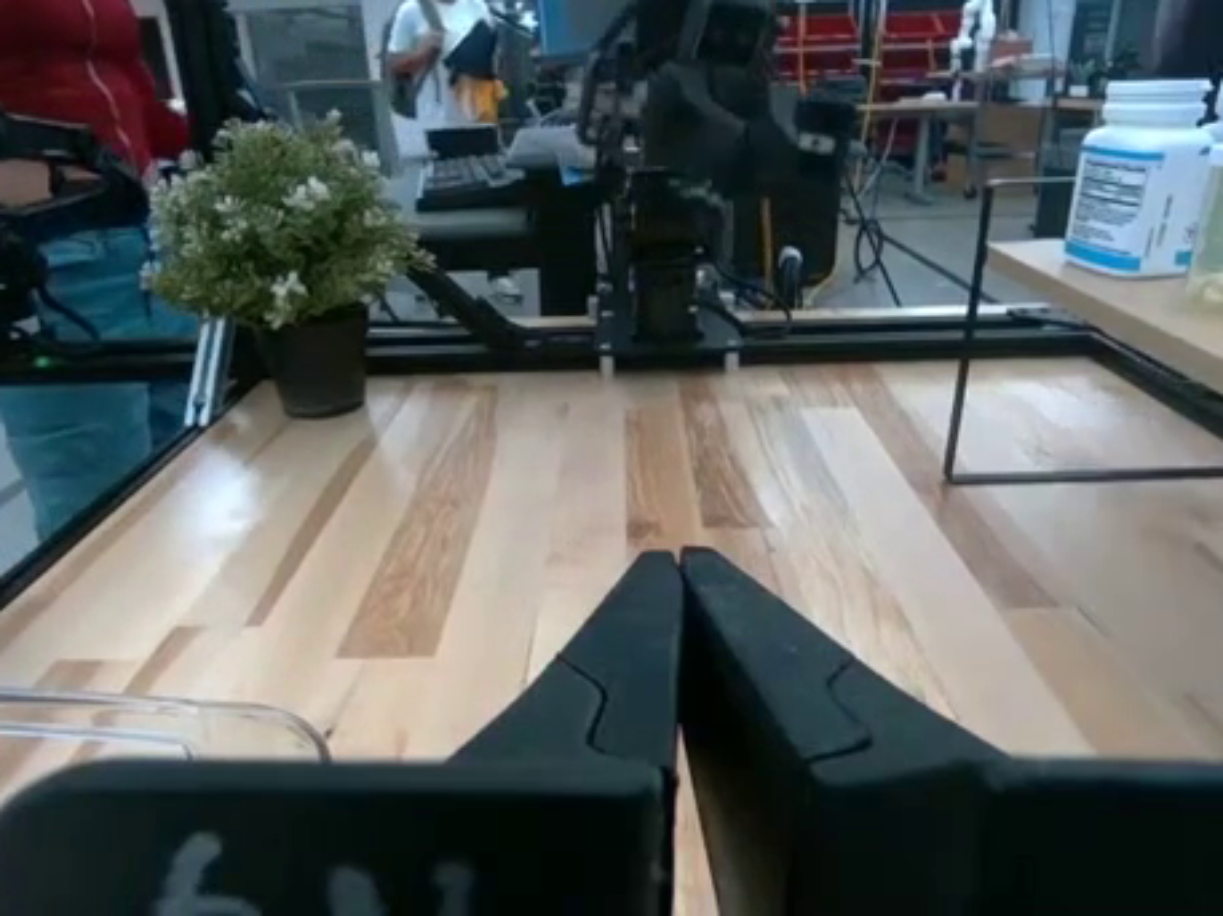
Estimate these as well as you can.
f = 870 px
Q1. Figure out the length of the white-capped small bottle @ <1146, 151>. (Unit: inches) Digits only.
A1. 3.2

